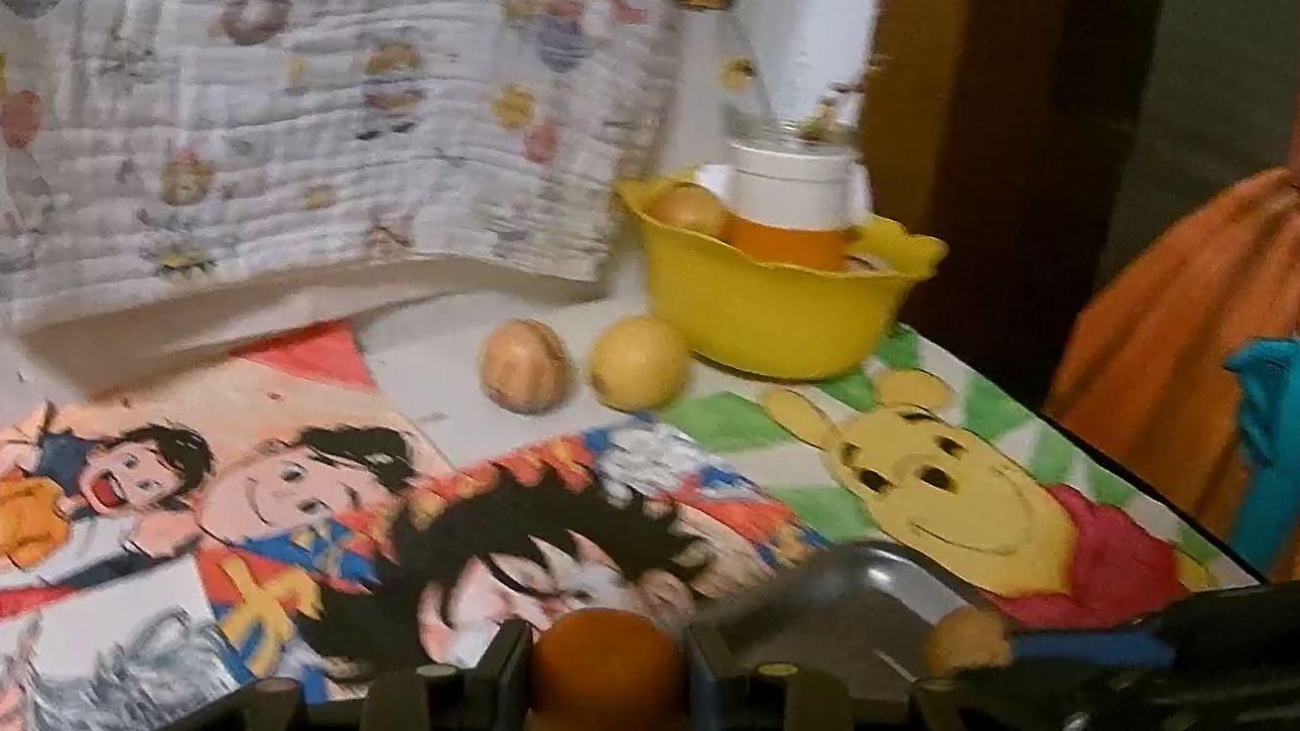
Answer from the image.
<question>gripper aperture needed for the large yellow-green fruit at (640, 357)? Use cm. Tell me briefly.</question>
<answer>Roughly 5.7 centimeters.</answer>
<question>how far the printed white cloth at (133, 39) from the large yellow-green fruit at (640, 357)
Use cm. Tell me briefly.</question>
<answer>About 32.4 centimeters, straight-line.</answer>
